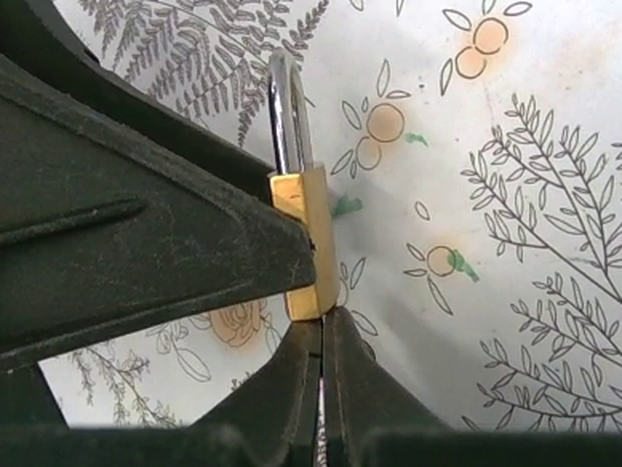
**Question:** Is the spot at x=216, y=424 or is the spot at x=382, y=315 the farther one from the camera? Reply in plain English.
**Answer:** the spot at x=382, y=315

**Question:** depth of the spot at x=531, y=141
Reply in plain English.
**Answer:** It's about 149 millimetres away.

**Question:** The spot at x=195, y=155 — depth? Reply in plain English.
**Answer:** Maybe 163 millimetres.

